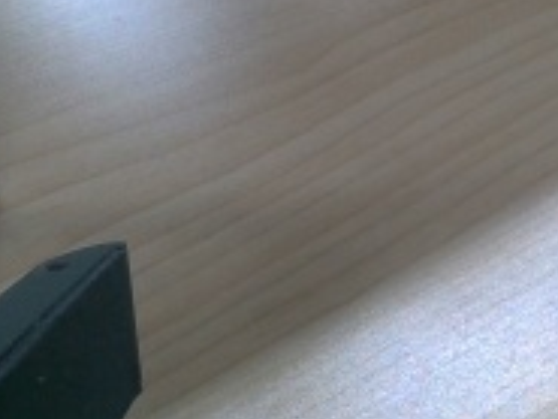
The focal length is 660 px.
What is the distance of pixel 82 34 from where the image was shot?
19.5 cm

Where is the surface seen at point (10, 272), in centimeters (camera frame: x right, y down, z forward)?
(-5.5, 1.3, 14.3)

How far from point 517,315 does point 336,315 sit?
1.45 inches

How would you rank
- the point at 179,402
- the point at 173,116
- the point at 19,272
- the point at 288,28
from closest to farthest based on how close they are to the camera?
1. the point at 179,402
2. the point at 19,272
3. the point at 173,116
4. the point at 288,28

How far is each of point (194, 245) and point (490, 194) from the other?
0.068 meters

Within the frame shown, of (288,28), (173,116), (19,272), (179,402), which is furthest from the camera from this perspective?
(288,28)

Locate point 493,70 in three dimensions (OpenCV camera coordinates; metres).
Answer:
(0.059, -0.038, 0.176)

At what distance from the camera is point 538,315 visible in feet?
0.417

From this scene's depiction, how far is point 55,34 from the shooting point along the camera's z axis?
19.6cm

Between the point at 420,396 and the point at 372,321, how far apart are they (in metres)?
0.018

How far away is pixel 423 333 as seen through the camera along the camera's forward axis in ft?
0.416

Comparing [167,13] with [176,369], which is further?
[167,13]

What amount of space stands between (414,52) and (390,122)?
0.030 metres

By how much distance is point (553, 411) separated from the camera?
114 mm

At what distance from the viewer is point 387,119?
0.166 m

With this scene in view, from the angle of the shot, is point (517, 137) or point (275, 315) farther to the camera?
point (517, 137)

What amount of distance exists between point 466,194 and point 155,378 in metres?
0.079

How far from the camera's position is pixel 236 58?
0.606 feet

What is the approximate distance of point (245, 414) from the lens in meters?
0.119

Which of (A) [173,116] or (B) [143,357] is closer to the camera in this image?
(B) [143,357]

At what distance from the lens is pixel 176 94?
17.7cm

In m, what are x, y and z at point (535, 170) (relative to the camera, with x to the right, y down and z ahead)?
(0.062, -0.009, 0.152)
